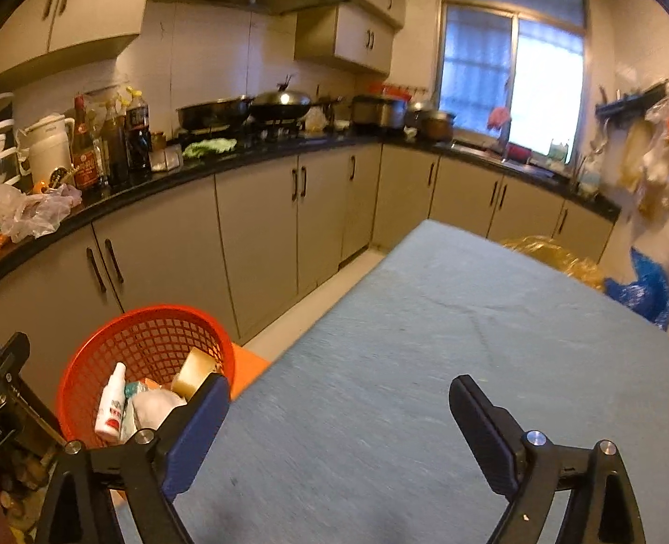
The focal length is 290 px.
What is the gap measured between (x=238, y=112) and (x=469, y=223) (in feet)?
4.273

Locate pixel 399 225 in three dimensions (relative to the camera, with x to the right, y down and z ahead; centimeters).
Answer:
(40.8, -29.6, 176.9)

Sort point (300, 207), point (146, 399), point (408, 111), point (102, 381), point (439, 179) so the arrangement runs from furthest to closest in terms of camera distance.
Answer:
point (408, 111) > point (439, 179) > point (300, 207) > point (102, 381) > point (146, 399)

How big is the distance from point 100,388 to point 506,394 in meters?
0.460

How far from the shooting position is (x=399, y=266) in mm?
414

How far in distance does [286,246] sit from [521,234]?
4.054ft

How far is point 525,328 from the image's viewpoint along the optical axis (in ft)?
1.031

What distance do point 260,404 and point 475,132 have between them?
7.299 feet

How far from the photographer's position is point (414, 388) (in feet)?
0.777

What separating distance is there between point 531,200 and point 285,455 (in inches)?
62.57

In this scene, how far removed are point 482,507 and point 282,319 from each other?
1.257 meters

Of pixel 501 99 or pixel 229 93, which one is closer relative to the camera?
pixel 229 93

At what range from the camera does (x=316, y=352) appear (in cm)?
26.7

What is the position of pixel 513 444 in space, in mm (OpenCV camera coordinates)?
(51, 47, 58)

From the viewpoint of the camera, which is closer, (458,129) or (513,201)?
(513,201)

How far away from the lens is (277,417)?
0.205m

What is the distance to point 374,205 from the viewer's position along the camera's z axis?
1780 millimetres

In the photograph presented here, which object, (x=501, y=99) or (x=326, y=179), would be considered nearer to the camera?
(x=326, y=179)

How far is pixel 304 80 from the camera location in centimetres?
155.7

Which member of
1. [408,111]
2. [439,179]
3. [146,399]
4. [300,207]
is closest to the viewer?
[146,399]

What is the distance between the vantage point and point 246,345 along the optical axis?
1.187 m

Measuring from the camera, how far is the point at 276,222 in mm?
1100

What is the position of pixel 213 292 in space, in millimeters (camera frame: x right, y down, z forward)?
(-423, 67, 938)
